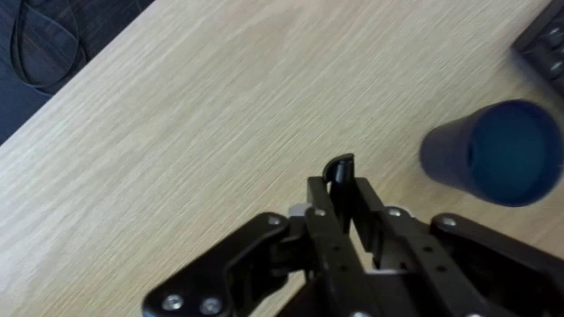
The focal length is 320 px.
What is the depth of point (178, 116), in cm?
29.2
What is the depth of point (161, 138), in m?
0.291
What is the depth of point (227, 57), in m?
0.293
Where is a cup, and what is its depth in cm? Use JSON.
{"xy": [490, 154], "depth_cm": 23.4}
